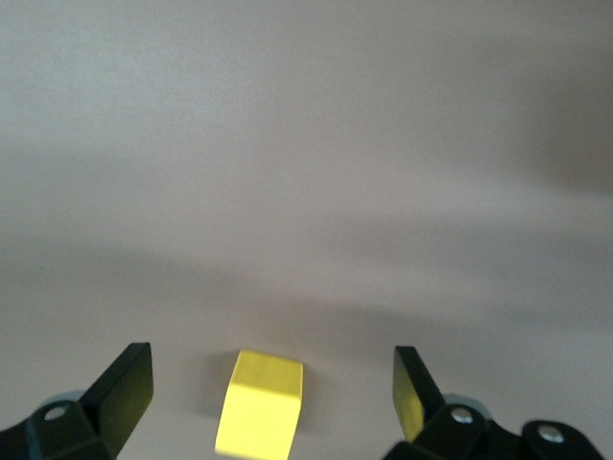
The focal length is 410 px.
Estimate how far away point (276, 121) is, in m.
0.286
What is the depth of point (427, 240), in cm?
29.7
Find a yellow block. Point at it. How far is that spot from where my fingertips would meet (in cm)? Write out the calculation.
Where the fingertips would meet: pixel (276, 356), depth ~ 16.4 cm
Yellow block: pixel (262, 406), depth ~ 26.7 cm
Ahead = object depth - fingertip depth = 26.7 - 16.4 = 10.3 cm
Right of the fingertips ~ -1.6 cm
Down from the fingertips ~ 7.1 cm
Straight-line distance = sqrt(ahead**2 + right**2 + down**2) = sqrt(10.3**2 + (-1.6)**2 + 7.1**2) = 12.6 cm
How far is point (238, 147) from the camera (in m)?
0.289
